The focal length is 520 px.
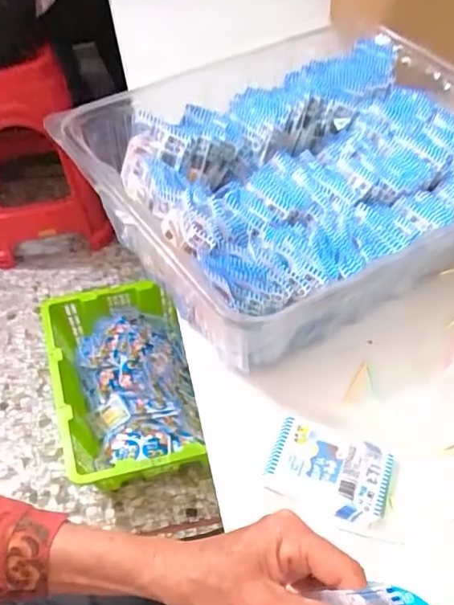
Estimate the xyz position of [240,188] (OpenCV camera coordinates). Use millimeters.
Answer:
(15, -111, 580)

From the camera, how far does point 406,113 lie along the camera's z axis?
0.671m

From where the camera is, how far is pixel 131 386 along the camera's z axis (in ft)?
3.733

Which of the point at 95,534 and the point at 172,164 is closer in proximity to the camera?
the point at 95,534

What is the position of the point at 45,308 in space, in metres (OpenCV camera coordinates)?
(-0.398, 0.026, 1.155)

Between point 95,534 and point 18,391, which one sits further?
point 18,391

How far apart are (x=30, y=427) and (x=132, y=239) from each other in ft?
2.359

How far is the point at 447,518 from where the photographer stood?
42.9 cm

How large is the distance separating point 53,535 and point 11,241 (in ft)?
4.074

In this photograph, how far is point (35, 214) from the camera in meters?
1.340

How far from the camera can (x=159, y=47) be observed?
1217mm

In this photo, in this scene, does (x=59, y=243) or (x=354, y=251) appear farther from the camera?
(x=59, y=243)

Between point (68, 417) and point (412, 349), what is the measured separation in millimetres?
729

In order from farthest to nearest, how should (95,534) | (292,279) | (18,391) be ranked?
1. (18,391)
2. (292,279)
3. (95,534)

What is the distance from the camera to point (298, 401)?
512mm

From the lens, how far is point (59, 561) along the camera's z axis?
29.2 centimetres

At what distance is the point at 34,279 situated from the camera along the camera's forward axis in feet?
4.668

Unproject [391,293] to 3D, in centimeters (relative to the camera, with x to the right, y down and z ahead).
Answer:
(18.3, -0.3, 58.5)

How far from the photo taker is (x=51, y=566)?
29.3 cm

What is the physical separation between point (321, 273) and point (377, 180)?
175 mm

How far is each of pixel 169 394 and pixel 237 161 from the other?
2.085ft

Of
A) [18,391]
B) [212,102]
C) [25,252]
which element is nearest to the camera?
[212,102]

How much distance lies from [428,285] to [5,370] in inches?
39.78
